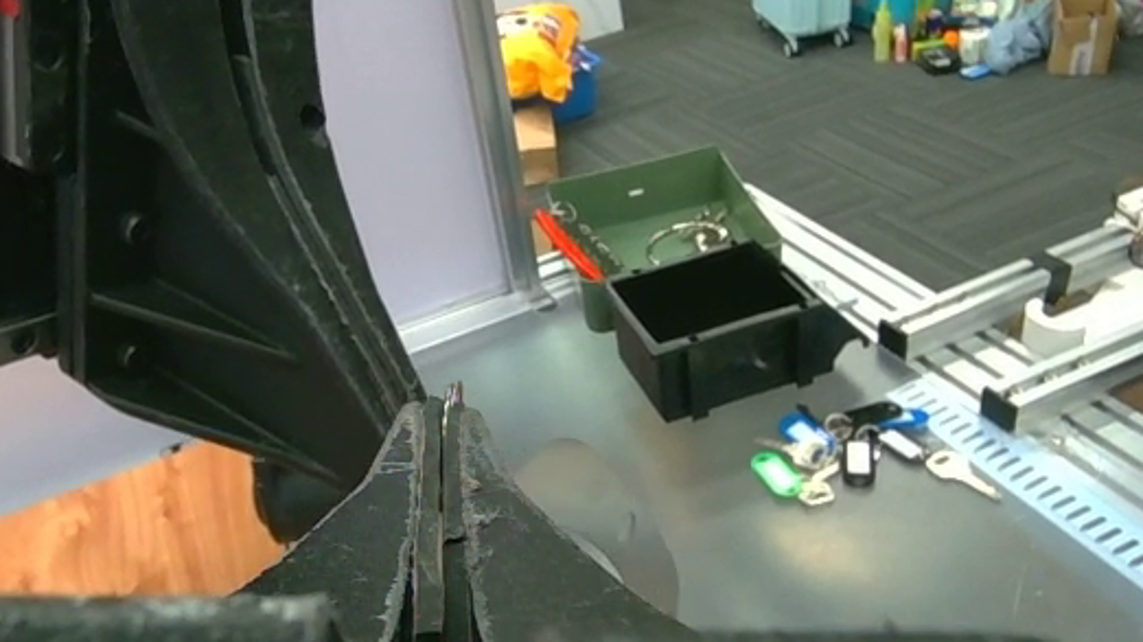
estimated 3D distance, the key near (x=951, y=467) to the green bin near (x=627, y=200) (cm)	44.4
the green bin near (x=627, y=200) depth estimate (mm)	1004
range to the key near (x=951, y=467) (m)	0.661
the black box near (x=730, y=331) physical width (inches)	6.2
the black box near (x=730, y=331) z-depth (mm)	714
